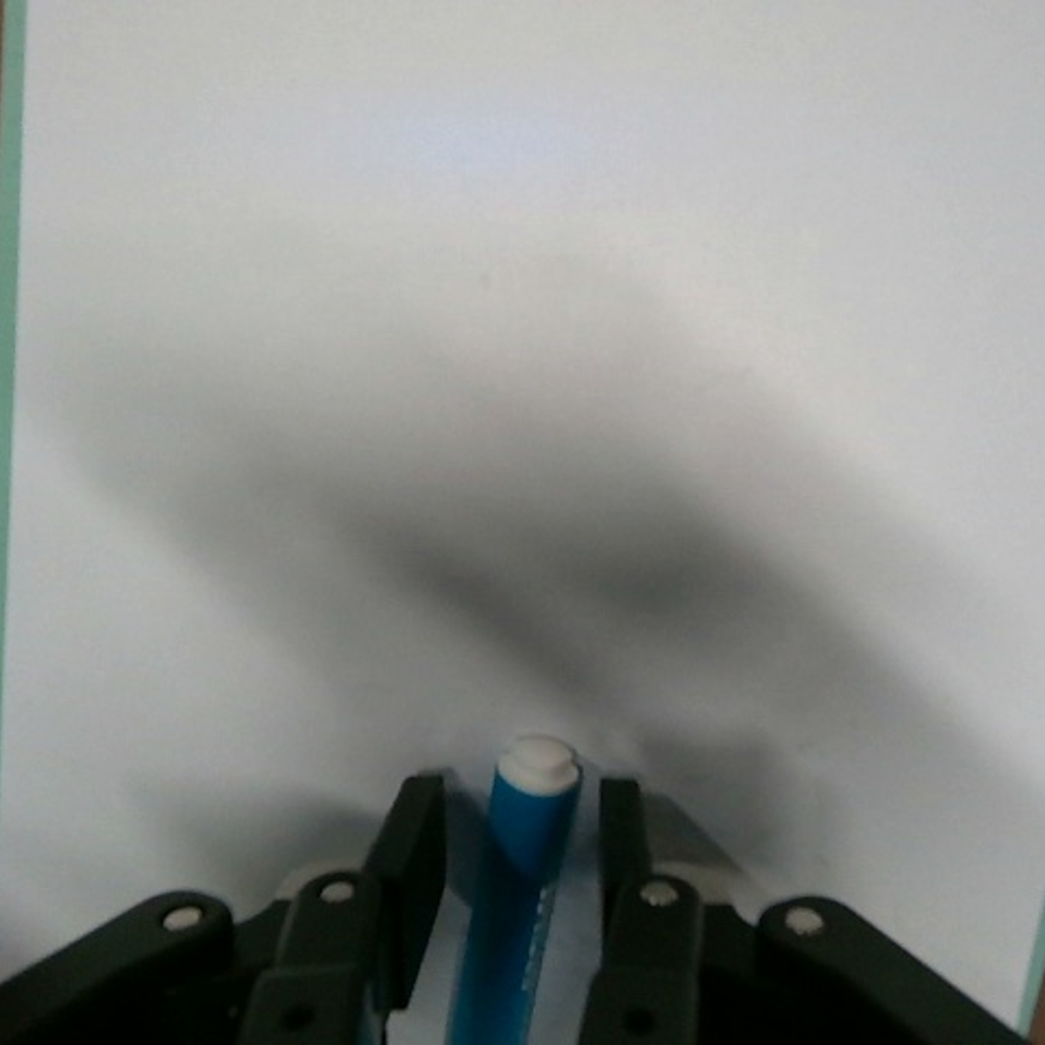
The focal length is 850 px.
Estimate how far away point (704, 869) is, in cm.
16.5
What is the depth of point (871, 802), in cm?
16.3
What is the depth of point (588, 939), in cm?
16.8
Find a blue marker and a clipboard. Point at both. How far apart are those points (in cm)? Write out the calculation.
Blue marker: at (525, 882), depth ≈ 15.3 cm
Clipboard: at (534, 327), depth ≈ 15.3 cm
Difference across the image ≈ 10.1 cm
Depth difference = 15.3 - 15.3 = 0.0 cm
Distance = √(difference across the image² + depth difference²) = √(10.1² + 0.0²) = 10.1 cm
